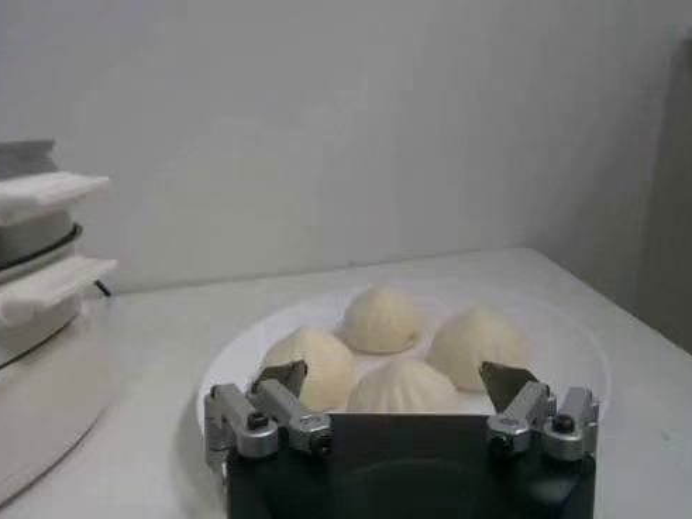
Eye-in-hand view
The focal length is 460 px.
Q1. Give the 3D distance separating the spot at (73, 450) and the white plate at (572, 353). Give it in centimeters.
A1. It comes to 41.7 centimeters.

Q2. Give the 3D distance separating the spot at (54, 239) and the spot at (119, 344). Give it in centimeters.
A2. It comes to 24.9 centimeters.

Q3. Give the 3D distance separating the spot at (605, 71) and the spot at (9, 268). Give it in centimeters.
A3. It comes to 70.2 centimeters.

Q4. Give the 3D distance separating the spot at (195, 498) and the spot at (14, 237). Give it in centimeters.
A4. It comes to 20.4 centimeters.

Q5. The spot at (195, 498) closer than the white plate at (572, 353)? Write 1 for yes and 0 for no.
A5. 1

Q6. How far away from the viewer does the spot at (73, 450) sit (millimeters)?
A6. The camera is 374 millimeters from the spot at (73, 450).

